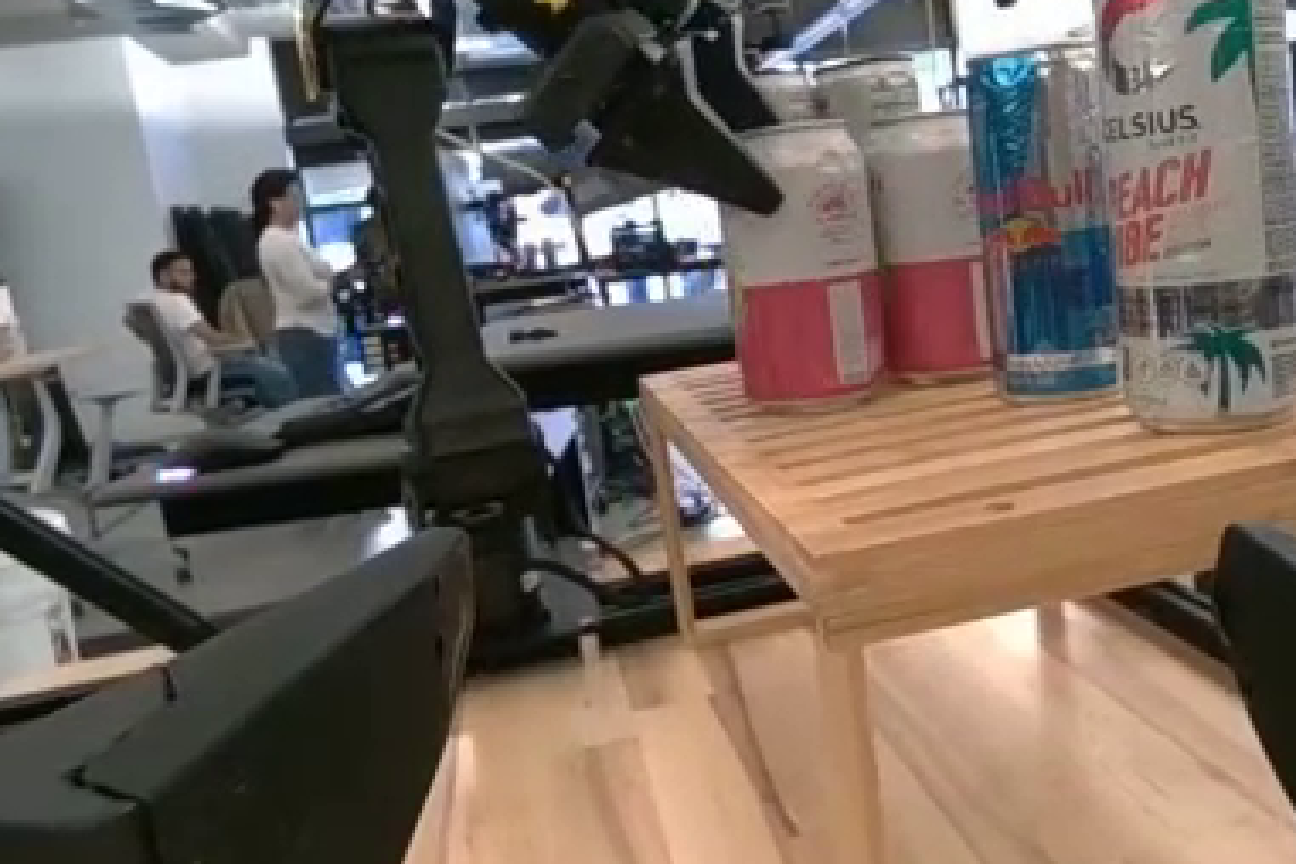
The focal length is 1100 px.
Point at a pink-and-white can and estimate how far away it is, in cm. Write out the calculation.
Position in the image: (804, 250)
Edges: (734, 273), (876, 257)
Span in pixels = √((876 - 734)² + (273 - 257)²) = 143 px
Physical span ≈ 6.2 cm
Depth = focal length × physical span / span in pixels = 1100 × 6.2 / 143 = 47.7 cm
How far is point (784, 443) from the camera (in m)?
0.417
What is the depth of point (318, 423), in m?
1.222
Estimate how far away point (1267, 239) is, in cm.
33.4
